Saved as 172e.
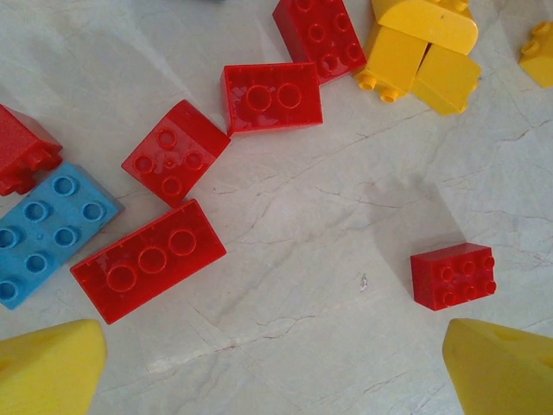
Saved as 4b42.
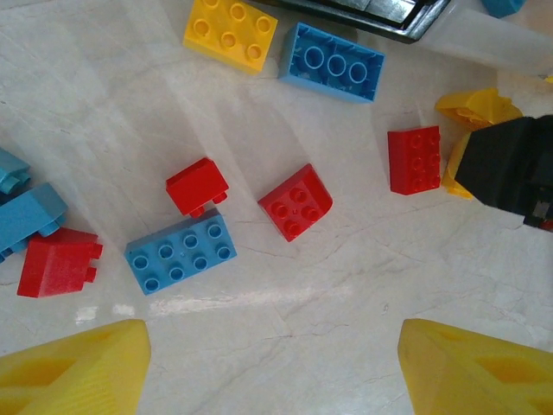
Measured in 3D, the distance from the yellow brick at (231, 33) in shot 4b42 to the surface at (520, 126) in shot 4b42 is 7.3 inches.
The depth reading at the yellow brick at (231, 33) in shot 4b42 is 7.5 inches.
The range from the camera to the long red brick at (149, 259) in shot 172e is 6.3 inches.
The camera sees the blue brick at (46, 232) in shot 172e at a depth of 5.9 inches.
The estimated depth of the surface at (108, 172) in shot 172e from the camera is 6.8 inches.
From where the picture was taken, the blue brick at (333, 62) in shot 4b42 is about 8.6 inches away.
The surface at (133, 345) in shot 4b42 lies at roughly 3.3 inches from the camera.
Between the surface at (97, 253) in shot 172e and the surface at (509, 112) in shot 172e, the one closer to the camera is the surface at (97, 253) in shot 172e.
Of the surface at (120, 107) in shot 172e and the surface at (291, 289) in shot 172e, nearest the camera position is the surface at (120, 107) in shot 172e.
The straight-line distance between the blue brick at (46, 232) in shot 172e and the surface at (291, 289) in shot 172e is 5.1 inches.
